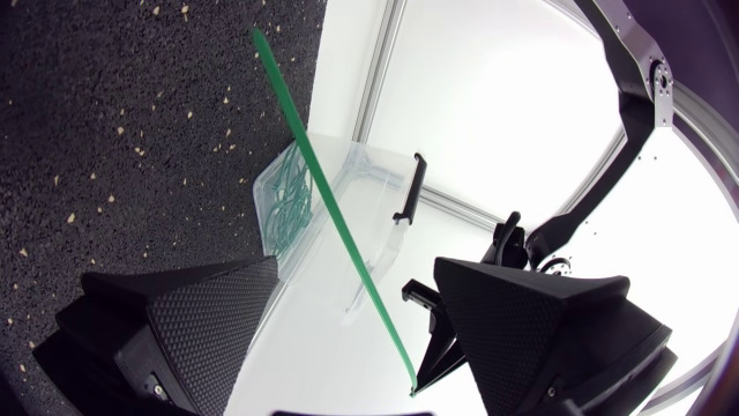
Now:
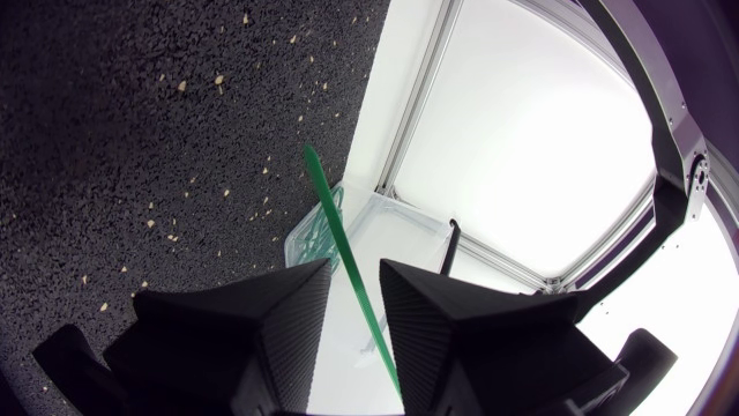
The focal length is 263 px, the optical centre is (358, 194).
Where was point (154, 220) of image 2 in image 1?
[123, 127]
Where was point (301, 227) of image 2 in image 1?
[270, 173]
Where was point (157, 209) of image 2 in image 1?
[127, 117]
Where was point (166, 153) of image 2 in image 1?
[139, 64]
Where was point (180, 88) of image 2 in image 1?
[154, 12]
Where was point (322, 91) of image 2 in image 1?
[276, 33]
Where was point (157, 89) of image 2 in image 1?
[137, 11]
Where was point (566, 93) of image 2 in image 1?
[526, 43]
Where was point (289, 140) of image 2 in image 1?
[247, 74]
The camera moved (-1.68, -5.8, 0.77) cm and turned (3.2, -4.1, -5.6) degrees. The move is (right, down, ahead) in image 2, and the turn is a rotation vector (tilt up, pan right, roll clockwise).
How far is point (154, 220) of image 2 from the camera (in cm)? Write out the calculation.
Match in image 1: (123, 127)
Lens distortion: too large to triangulate
Depth by eye ~ 10.5 cm
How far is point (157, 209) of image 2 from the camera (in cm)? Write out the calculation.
Match in image 1: (127, 117)
Lens distortion: too large to triangulate
Depth by eye ~ 10.5 cm
